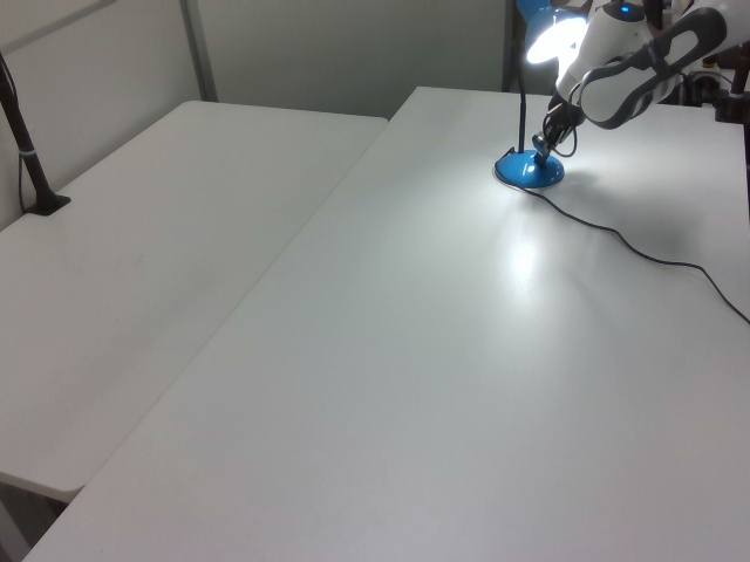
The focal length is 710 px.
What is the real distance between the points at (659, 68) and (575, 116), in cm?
26.3
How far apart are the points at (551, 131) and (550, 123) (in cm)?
1.5
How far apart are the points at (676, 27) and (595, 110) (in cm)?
17.1
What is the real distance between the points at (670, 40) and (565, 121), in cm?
30.9
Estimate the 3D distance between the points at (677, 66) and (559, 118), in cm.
30.5
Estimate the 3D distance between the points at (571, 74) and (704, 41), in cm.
28.4
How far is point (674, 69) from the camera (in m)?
1.044
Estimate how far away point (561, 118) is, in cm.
132.5
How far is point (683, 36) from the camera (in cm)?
101.6
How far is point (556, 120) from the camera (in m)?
1.334
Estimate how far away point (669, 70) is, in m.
1.048
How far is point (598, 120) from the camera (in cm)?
115.3
